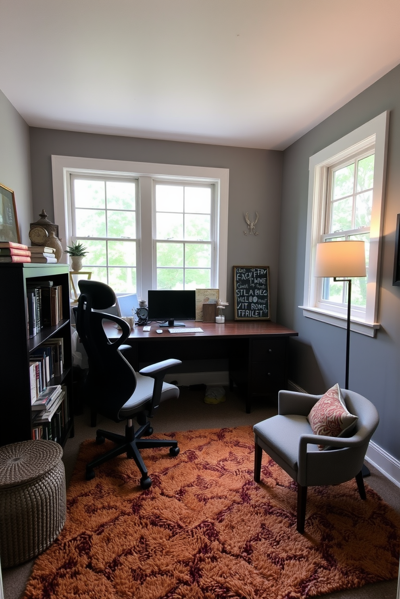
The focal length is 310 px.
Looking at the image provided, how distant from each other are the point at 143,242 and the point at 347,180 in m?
1.99

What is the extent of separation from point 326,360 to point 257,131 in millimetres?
2205

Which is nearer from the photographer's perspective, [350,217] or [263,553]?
[263,553]

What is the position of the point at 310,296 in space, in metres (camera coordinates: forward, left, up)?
(2.90, -1.04, 0.03)

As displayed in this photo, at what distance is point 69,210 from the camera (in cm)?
310

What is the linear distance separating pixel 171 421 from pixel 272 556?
140 cm

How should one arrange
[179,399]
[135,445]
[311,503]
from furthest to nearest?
[179,399] → [135,445] → [311,503]

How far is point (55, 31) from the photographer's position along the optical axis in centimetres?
167

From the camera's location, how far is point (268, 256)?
350 cm

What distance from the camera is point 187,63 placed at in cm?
194

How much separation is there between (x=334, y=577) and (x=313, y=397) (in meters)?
0.88

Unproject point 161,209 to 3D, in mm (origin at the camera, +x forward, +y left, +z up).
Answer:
(3330, 413, 977)

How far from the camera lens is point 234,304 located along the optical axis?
135 inches

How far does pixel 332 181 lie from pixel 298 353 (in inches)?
64.5

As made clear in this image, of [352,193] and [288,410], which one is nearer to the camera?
[288,410]

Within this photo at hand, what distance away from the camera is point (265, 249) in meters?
3.49

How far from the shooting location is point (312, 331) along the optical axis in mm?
2846

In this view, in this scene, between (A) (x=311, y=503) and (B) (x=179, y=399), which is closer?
(A) (x=311, y=503)

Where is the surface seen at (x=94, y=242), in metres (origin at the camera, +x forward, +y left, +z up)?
(3.21, 1.10, 0.60)

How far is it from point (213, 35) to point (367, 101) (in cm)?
119

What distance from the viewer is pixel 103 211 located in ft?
10.5

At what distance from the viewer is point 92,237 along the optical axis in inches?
125

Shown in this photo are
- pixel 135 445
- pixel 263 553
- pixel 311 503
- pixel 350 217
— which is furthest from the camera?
pixel 350 217
